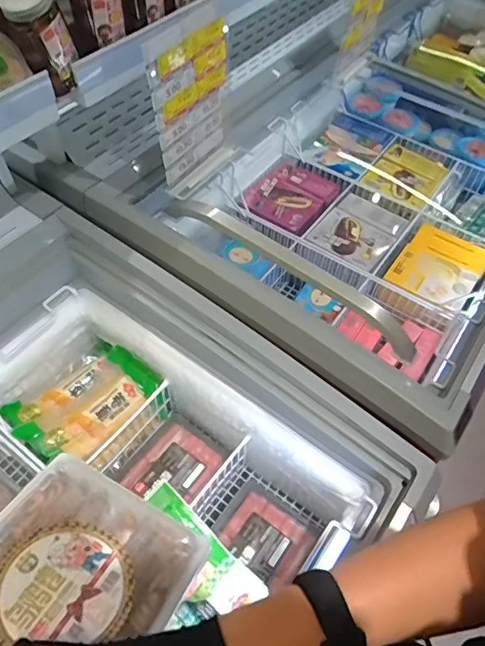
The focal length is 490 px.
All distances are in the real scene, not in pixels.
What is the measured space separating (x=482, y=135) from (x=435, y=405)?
103.6 centimetres

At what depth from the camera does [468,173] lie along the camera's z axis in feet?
4.623

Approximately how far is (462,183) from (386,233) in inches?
15.78

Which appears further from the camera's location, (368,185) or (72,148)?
(368,185)

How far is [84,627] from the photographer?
0.367 meters

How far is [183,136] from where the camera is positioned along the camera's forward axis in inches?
36.17

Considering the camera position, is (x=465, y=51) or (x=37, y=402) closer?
(x=37, y=402)

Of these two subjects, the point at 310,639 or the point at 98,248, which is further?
the point at 98,248

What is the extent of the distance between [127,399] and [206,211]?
388mm

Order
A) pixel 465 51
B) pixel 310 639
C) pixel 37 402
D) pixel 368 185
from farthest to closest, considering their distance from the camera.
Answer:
1. pixel 465 51
2. pixel 368 185
3. pixel 37 402
4. pixel 310 639

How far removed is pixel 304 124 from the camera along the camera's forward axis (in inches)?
53.65

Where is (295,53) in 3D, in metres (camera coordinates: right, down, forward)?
(0.149, -0.757, 1.364)

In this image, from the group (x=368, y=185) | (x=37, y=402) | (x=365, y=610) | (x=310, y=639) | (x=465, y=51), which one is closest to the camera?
(x=310, y=639)

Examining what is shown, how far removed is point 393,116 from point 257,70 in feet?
1.841

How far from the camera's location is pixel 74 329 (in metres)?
0.976

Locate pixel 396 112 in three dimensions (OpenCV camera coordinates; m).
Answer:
(0.492, -0.674, 1.554)

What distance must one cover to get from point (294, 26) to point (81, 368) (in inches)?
45.28

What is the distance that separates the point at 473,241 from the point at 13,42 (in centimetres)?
105.4

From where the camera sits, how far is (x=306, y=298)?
110.4 cm

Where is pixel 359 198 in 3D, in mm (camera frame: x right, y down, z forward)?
(307, -327, 1276)

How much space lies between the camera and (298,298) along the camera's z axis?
1.117m

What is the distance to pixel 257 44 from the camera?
1.283 m

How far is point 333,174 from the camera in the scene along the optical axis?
134.2cm
